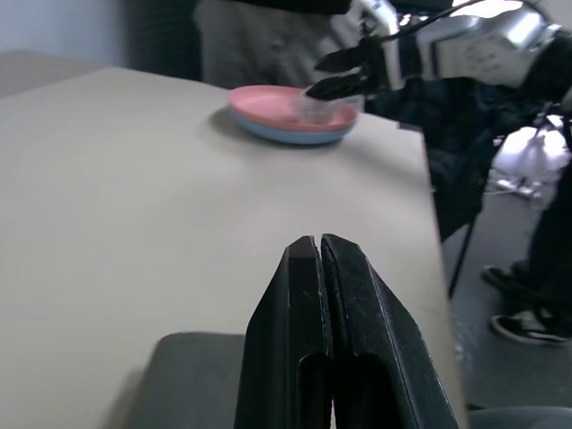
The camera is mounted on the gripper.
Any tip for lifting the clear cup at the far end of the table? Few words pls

Grip it gently, keep it upright.

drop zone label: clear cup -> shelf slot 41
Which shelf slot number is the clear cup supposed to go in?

The clear cup goes in shelf slot 41.

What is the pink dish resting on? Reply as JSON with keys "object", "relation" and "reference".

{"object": "pink dish", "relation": "on", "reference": "blue dish"}

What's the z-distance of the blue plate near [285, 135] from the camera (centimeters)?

Approximately 44.9 cm.

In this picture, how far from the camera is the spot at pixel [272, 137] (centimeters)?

Approximately 45.6 cm.

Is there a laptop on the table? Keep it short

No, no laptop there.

